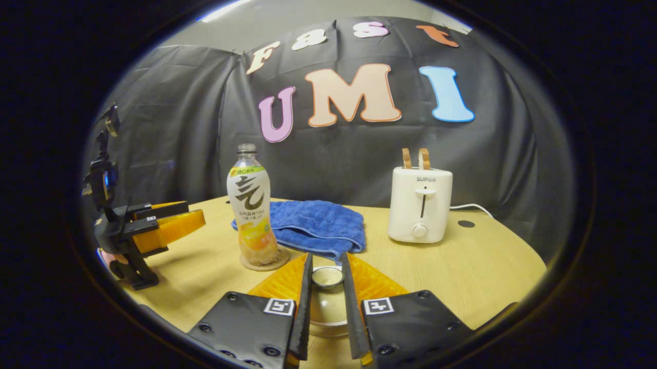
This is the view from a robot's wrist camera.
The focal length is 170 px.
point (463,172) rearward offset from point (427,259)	233mm.
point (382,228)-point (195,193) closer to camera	Point (382,228).
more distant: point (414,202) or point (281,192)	Point (281,192).
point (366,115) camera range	623mm.
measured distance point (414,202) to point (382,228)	160mm.
